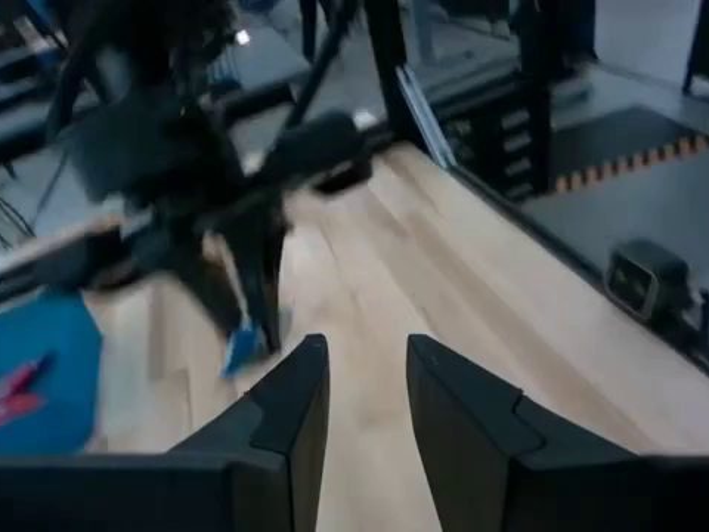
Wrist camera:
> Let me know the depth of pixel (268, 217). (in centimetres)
24.2 cm.
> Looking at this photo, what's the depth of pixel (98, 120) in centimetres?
18.7 cm.
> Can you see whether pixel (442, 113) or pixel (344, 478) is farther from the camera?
Pixel (442, 113).
